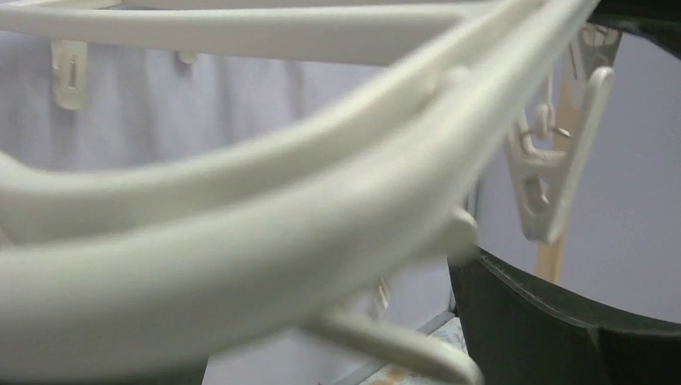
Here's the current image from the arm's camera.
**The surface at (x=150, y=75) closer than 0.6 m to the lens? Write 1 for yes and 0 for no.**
1

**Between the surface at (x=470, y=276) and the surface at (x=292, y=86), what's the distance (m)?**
0.356 m

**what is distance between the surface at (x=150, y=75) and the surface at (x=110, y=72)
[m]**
0.030 m

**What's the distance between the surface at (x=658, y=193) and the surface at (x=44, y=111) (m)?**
0.726 m

